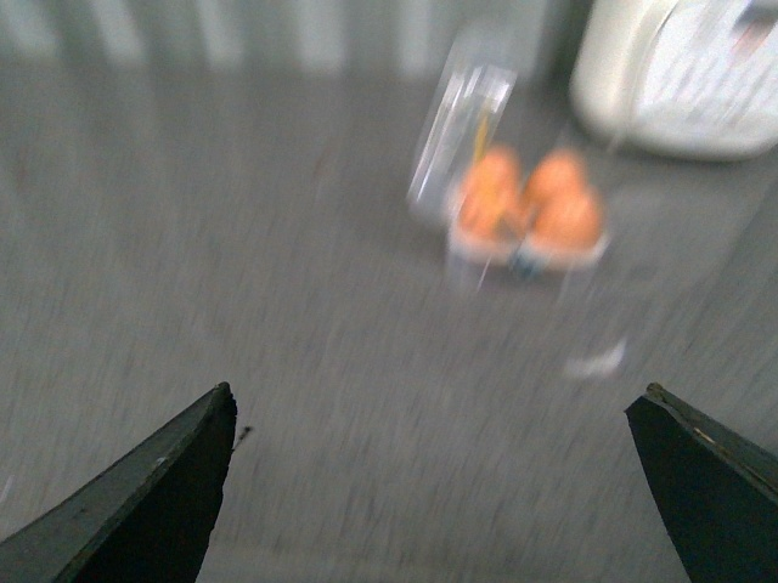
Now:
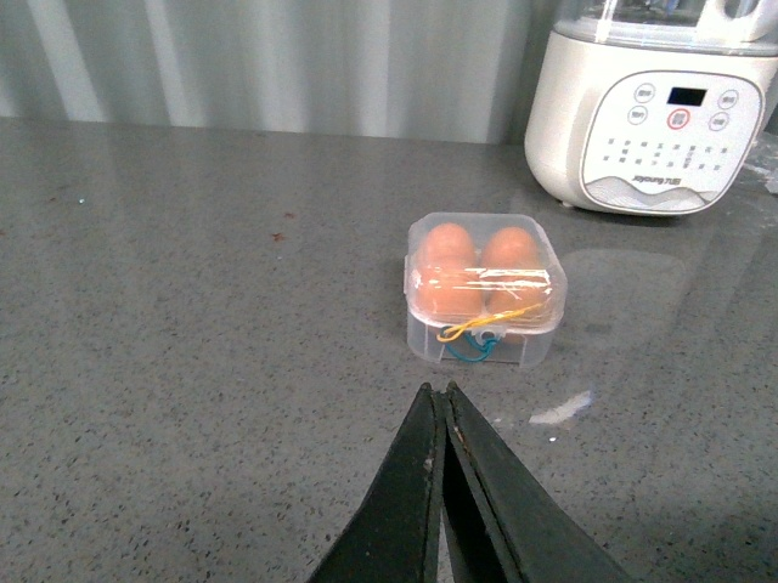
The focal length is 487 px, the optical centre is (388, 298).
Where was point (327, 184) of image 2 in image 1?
[365, 120]
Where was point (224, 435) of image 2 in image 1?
[267, 352]
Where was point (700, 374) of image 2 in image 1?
[751, 313]
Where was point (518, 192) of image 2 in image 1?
[563, 132]
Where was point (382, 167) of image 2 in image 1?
[421, 104]
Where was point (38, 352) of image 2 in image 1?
[90, 273]
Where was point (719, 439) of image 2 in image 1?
[767, 375]
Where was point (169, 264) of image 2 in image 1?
[210, 194]
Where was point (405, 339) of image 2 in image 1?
[444, 269]
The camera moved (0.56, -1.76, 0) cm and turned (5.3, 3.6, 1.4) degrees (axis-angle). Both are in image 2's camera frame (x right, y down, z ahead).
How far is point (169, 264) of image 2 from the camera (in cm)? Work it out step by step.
Match in image 1: (210, 194)
Lens distortion: small
With the camera's turn undone = (210, 194) rotated by (-5.3, -3.6, -1.4) degrees = (175, 243)
Disparity in y = 243 - 264 = -21 px
Pixels from centre = 243 - 298 = -55 px
Depth = (focal length * move down - pixels from centre * move ahead) / disparity = (487 * (-1.76) - (-55) * 0) / (-21) = (-857.12 - 0) / (-21) = -857.12 / (-21) = 40.8 cm
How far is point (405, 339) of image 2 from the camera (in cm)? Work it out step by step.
Match in image 1: (444, 269)
Lens distortion: small
With the camera's turn undone = (444, 269) rotated by (-5.3, -3.6, -1.4) degrees = (413, 313)
Disparity in y = 313 - 339 = -26 px
Pixels from centre = 313 - 298 = 15 px
Depth = (focal length * move down - pixels from centre * move ahead) / disparity = (487 * (-1.76) - 15 * 0) / (-26) = (-857.12 - 0) / (-26) = -857.12 / (-26) = 33.0 cm
